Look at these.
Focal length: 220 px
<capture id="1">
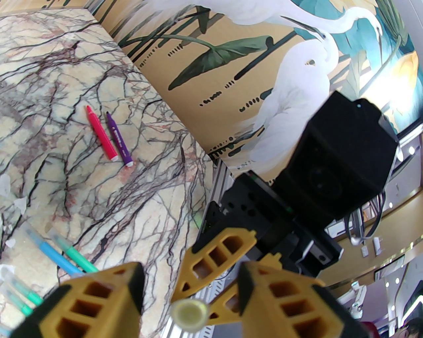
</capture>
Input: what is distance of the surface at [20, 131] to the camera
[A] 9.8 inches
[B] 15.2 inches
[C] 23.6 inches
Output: A
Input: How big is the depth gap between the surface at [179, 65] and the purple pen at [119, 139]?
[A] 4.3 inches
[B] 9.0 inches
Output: B
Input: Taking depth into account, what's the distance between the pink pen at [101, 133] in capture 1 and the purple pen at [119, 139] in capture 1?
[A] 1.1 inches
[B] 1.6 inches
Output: B
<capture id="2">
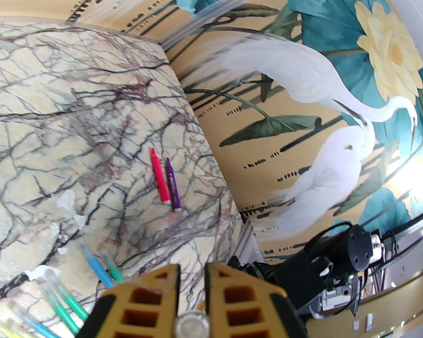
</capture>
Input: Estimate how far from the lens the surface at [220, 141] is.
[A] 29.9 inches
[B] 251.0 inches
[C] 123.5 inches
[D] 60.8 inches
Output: A
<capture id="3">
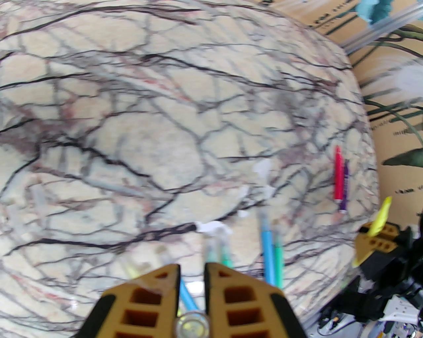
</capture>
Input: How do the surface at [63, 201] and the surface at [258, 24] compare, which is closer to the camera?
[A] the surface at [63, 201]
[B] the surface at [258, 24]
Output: A
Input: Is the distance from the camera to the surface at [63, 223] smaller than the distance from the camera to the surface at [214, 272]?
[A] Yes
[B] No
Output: B
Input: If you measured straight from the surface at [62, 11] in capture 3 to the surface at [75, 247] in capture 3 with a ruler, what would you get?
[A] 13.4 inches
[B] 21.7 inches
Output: A
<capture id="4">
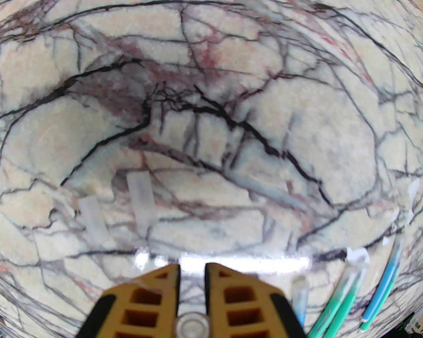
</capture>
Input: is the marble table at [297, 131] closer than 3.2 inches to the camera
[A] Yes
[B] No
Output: B
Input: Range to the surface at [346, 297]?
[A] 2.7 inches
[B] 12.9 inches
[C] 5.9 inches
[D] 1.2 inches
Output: C
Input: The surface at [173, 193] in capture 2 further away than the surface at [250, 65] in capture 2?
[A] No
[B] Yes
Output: A
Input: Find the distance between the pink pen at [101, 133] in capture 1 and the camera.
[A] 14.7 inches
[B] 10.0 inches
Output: A
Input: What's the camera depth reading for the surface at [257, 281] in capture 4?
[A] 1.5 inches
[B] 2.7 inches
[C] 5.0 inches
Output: B
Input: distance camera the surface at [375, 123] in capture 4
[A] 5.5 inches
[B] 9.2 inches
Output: A
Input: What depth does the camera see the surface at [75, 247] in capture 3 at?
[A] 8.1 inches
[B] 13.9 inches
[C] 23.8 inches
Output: A
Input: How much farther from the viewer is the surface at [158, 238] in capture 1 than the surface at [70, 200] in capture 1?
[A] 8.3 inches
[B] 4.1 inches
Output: B
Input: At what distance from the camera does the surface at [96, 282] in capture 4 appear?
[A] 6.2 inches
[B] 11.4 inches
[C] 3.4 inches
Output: A
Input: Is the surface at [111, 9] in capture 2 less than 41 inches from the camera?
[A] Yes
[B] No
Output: A
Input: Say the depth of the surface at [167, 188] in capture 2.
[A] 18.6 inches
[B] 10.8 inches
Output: A
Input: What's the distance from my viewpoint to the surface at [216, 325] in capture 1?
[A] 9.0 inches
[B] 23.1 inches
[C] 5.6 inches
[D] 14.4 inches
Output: D
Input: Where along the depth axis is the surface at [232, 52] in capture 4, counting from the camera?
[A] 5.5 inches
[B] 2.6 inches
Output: A
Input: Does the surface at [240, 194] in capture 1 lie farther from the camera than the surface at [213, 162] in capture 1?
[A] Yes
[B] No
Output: B
